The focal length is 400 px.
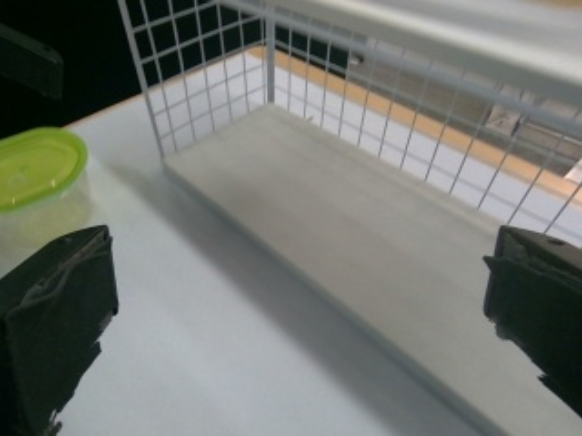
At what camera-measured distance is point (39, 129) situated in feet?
1.137

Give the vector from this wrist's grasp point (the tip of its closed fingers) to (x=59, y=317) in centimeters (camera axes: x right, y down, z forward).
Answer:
(-4.2, 1.1, -4.7)

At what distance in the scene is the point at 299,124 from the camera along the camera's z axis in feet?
1.414

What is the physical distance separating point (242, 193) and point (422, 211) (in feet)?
0.513

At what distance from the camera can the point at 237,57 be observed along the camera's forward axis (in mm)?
569

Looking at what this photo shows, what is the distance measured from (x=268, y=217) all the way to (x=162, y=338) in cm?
12.8

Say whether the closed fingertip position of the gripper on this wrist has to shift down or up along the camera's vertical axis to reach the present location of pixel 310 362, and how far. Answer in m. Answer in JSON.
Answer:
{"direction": "down", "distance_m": 0.091}

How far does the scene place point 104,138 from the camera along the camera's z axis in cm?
43.7

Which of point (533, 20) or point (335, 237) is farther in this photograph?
point (335, 237)

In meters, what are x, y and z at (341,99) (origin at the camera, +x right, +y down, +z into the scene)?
(0.061, -0.146, 0.490)

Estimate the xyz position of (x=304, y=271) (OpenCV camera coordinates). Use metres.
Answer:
(0.010, 0.040, 0.298)

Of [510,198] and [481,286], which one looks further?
[510,198]

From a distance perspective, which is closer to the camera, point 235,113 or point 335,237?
point 335,237

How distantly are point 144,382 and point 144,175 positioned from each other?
213 millimetres

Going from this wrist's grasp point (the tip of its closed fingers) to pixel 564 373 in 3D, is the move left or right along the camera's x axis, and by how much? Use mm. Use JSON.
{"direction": "right", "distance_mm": 48}

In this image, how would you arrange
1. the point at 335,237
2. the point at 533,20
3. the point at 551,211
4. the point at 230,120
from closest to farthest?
the point at 533,20 → the point at 335,237 → the point at 551,211 → the point at 230,120

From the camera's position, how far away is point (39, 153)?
328mm

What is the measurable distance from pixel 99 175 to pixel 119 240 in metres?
0.098

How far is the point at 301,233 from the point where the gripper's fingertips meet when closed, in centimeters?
21.2

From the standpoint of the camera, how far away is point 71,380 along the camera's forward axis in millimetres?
69

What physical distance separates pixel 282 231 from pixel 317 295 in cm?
5.9

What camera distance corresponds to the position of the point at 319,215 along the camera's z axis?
338 millimetres

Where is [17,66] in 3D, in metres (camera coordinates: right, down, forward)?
(-0.146, -0.081, 0.200)

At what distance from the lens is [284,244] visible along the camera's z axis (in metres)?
0.316

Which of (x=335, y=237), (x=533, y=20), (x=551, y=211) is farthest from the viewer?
(x=551, y=211)

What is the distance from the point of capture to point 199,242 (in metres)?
0.335

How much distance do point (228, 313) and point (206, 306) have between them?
0.059 feet
